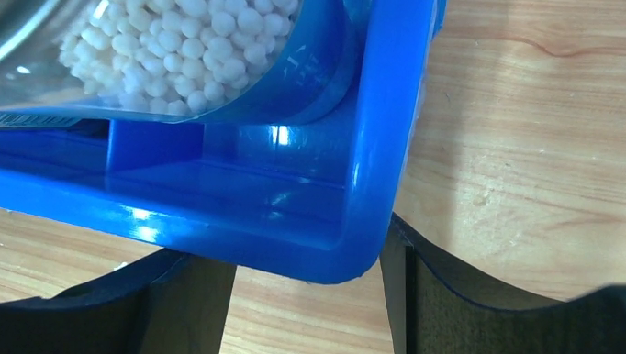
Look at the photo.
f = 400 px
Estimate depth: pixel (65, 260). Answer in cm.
21.9 centimeters.

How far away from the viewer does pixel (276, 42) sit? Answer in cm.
About 8.4 centimeters.

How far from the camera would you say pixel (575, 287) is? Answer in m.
0.157 meters or so.

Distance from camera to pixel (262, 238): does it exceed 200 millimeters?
No.

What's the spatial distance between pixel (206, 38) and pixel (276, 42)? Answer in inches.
0.6 inches or so.

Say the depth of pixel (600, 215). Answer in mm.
Estimated at 151 millimeters.

